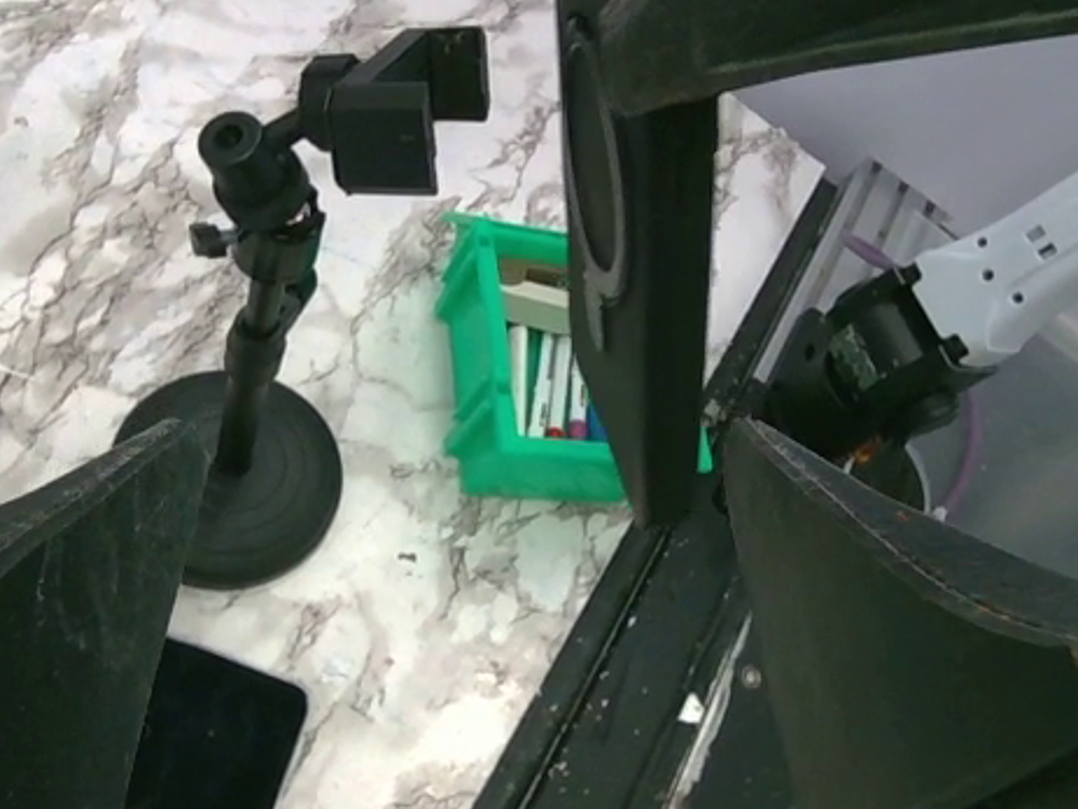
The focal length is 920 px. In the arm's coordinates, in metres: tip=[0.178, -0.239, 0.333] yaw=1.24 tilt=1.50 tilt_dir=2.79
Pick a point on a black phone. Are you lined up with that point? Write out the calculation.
Black phone: pixel (225, 723)
Where the gripper would land, going straight down: (231, 766)
Error right in the picture ~ -0.006 m
Error up in the picture ~ 0.017 m
Picture right, in the arm's axes = (cos(yaw), sin(yaw)) = (cos(1.24), sin(1.24)) = (0.325, 0.946)
Picture up, in the arm's axes = (-sin(yaw), cos(yaw)) = (-0.946, 0.325)
Move = error right * picture right + error up * picture up = -0.006 * (0.325, 0.946) + 0.017 * (-0.946, 0.325) = (-0.018, 0.000) m
New position = tip + move = (0.178, -0.239) + (-0.018, 0.000) = (0.160, -0.239) m
Length of the move = sqrt((-0.018)**2 + 0.000**2) = 0.018 m
Lined up (within 0.02 m)? 0.018 < 0.02, so yes
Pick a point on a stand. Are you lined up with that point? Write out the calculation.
Stand: pixel (369, 115)
Where the gripper would land, going straight down: (231, 766)
Error right in the picture ~ -0.018 m, after correcting for the viewing angle (in raw pixels, the point is right of the landing spot)
Error up in the picture ~ 0.093 m
Picture right, in the arm's axes = (cos(yaw), sin(yaw)) = (cos(1.24), sin(1.24)) = (0.325, 0.946)
Picture up, in the arm's axes = (-sin(yaw), cos(yaw)) = (-0.946, 0.325)
Move = error right * picture right + error up * picture up = -0.018 * (0.325, 0.946) + 0.093 * (-0.946, 0.325) = (-0.094, 0.013) m
New position = tip + move = (0.178, -0.239) + (-0.094, 0.013) = (0.084, -0.226) m
Length of the move = sqrt((-0.094)**2 + 0.013**2) = 0.095 m
Lined up (within 0.02 m)? 0.095 >= 0.02, so no
